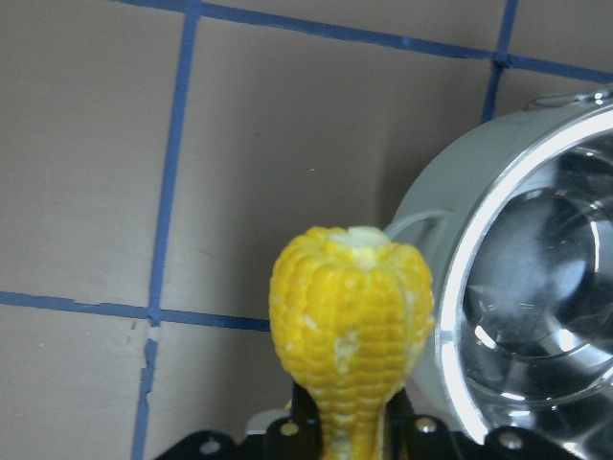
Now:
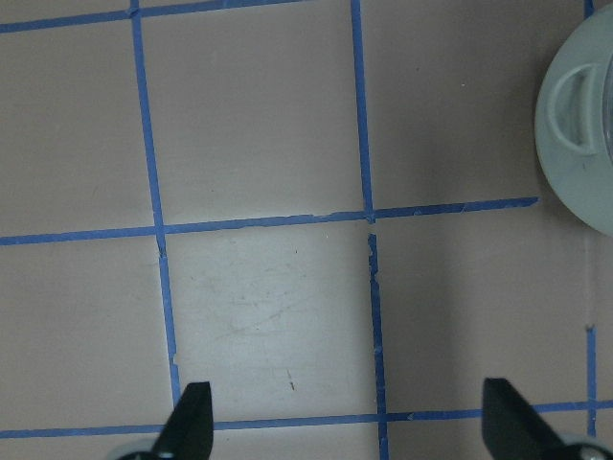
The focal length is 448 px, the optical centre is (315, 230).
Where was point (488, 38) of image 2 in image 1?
[348, 123]
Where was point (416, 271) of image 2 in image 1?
[203, 397]
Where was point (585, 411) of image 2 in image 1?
out of view
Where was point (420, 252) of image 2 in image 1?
[213, 374]
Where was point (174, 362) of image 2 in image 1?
out of view
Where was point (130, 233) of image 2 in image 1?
out of view
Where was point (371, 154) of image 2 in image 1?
[167, 237]
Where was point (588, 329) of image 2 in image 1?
out of view
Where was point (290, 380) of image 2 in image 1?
out of view
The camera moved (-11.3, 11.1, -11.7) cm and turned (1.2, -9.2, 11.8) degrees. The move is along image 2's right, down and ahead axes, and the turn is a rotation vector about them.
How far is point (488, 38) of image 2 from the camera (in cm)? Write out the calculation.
Match in image 1: (348, 123)
Lens distortion: small
Corrected for the turn = (348, 123) rotated by (-1.2, 9.2, -11.8) degrees = (399, 119)
Shift in x = 399 - 488 = -89 px
Pixels from centre = 399 - 315 = 84 px
Depth = (focal length × move right - pixels from centre × move ahead) / shift = (448 × (-11.3) - 84 × (-11.7)) / (-89) = (-5062.4 - (-982.8)) / (-89) = -4079.6 / (-89) = 45.8 cm
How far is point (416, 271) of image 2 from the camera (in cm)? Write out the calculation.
Match in image 1: (203, 397)
Lens distortion: small
Corrected for the turn = (203, 397) rotated by (-1.2, 9.2, -11.8) degrees = (313, 416)
Shift in y = 416 - 271 = 145 px
Pixels from centre = 416 - 230 = 186 px
Depth = (focal length × move down - pixels from centre × move ahead) / shift = (448 × 11.1 - 186 × (-11.7)) / 145 = (4972.8 - (-2176.2)) / 145 = 7149 / 145 = 49.3 cm
